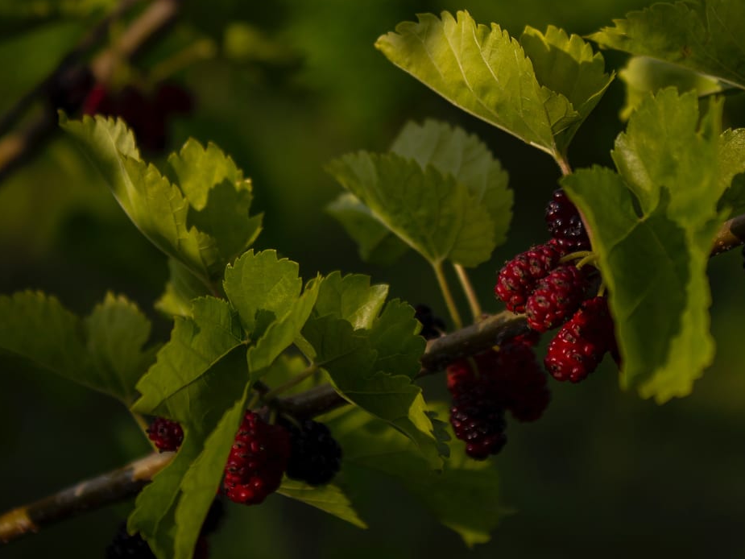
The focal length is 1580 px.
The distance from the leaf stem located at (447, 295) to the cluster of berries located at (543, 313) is 2.6 in.
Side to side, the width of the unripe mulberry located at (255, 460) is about 0.6 in.
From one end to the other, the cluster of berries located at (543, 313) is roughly 2.5 in.
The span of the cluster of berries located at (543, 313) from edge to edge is 1.7 in.
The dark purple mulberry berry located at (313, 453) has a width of 0.5 in.
